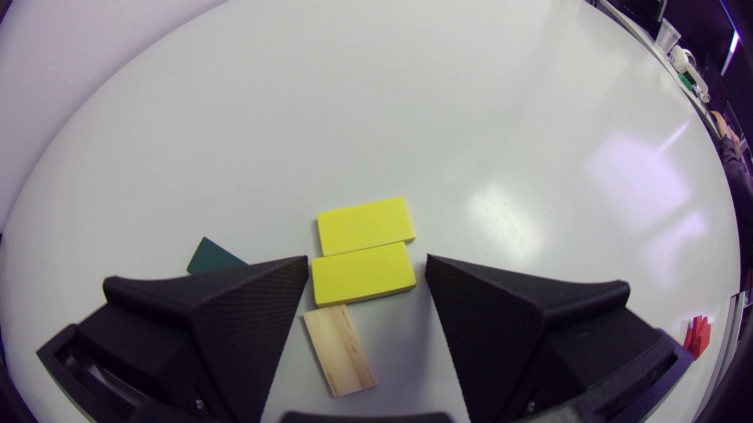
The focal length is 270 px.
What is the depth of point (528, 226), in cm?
12.2
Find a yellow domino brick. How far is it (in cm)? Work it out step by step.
Position in the image: (369, 225)
Edges: (319, 234), (409, 217)
Size in the image = √((409 - 319)² + (234 - 217)²) = 92 px
True size ≈ 4.1 cm
Distance = focal length × true size / size in the image = 270 × 4.1 / 92 = 12.0 cm
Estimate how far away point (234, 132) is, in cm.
15.5
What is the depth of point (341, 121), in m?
0.155
